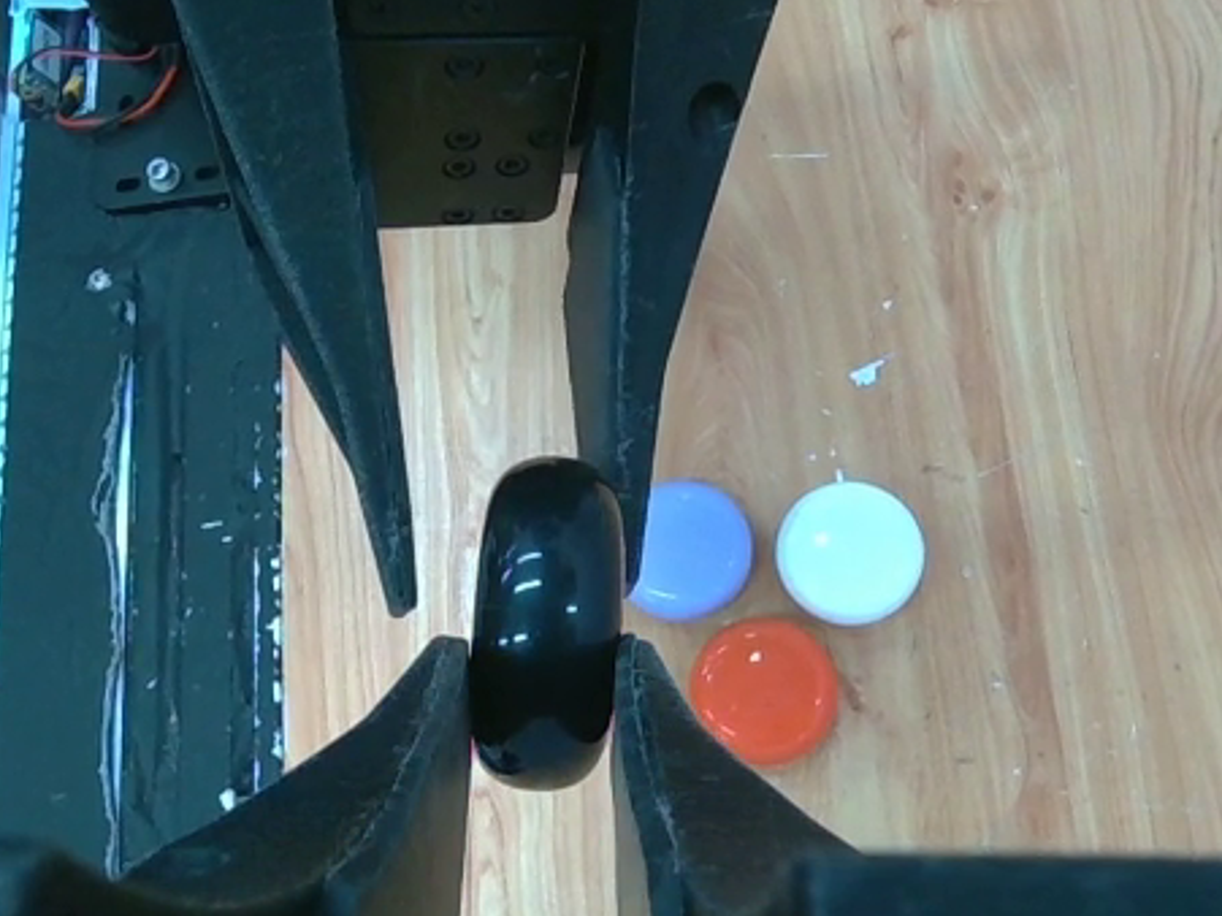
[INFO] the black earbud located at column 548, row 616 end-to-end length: 0.046 m
